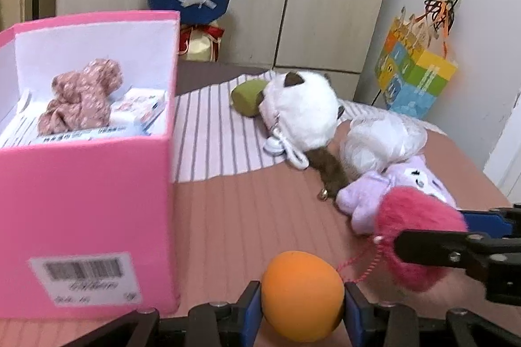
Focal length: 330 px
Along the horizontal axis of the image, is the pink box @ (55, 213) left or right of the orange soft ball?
left
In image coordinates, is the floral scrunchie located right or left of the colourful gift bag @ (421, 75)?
left
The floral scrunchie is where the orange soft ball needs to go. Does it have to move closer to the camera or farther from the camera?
farther
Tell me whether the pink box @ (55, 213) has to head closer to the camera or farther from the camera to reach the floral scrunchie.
farther
